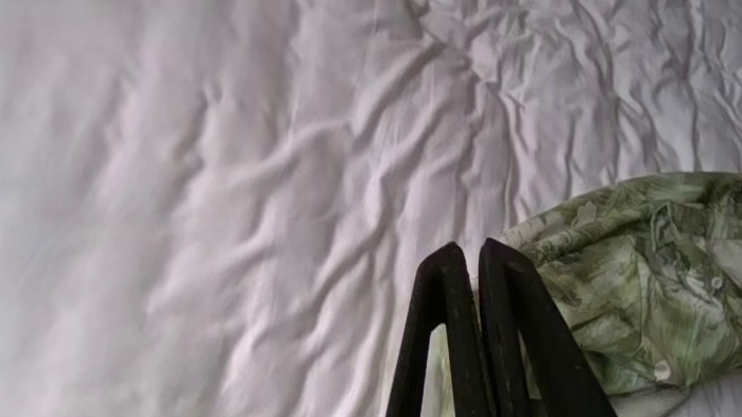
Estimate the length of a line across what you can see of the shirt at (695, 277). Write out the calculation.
Actual size ~ 22.4 cm
Endpoints: (657, 175), (731, 371)
Size in pixels = sqrt((731 - 657)**2 + (371 - 175)**2) = 210 px
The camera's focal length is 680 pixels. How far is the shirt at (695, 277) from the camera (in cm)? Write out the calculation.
Depth = focal length * actual size / size in pixels = 680 * 22.4 / 210 = 72.5 cm
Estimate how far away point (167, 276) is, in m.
0.519
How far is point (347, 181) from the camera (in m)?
0.610
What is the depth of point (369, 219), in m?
0.610
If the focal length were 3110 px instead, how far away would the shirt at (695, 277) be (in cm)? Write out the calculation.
Depth = focal length * actual size / size in pixels = 3110 * 22.4 / 210 = 331.7 cm
